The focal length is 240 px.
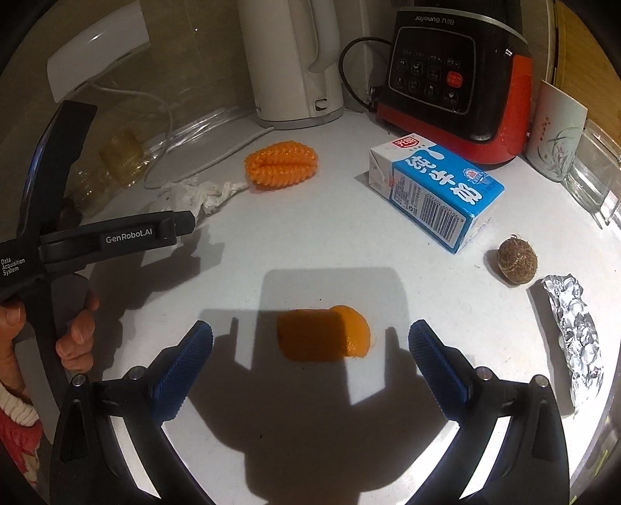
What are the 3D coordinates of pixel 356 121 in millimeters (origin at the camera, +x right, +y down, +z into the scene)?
(73, -208, 324)

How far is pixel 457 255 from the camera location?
15.7 cm

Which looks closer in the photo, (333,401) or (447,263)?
(333,401)

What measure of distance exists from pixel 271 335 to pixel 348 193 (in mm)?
143

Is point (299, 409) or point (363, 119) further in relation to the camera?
point (363, 119)

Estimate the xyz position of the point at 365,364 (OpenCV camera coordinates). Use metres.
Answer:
(0.032, 0.061, 0.123)

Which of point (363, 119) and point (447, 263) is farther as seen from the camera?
point (363, 119)

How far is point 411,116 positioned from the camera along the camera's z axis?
23.9cm

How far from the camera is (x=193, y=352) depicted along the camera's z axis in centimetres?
9.0

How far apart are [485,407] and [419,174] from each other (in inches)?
6.07

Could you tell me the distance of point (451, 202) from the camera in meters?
0.14

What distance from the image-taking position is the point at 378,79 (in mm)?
310

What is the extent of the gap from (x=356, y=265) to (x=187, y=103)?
0.43 metres

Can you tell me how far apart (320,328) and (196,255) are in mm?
126

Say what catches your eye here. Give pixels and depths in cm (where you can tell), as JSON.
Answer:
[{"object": "orange foam net", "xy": [282, 165]}, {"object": "orange peel", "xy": [324, 336], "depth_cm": 13.2}, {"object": "foil pack", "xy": [575, 330]}, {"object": "milk carton", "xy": [437, 196], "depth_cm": 14.6}]

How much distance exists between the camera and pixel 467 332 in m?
0.12

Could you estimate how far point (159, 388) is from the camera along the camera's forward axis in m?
0.06

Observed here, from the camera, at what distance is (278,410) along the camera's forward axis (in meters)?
0.11
